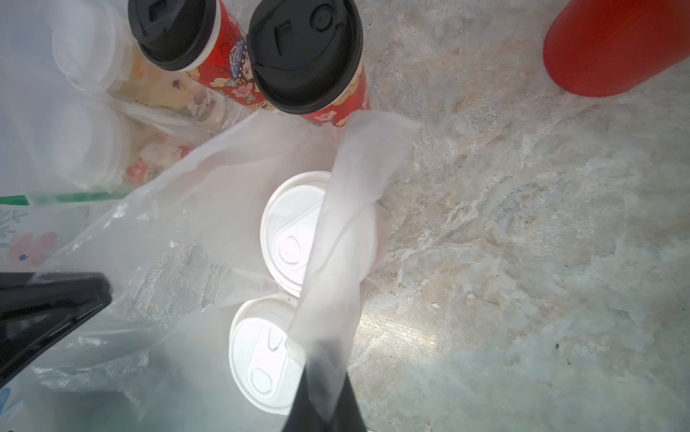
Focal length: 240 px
* **viewer distance to the spot at pixel 105,45:** 24.4 cm
* **distance camera to the spot at pixel 157,147:** 29.8 cm
* **distance from camera to the spot at pixel 220,21:** 22.5 cm
* **shallower of the spot at pixel 224,35 and the spot at pixel 530,283:** the spot at pixel 224,35
* **camera depth of the spot at pixel 452,298:** 30.6 cm
* **the spot at pixel 505,366 camera distance:** 29.0 cm
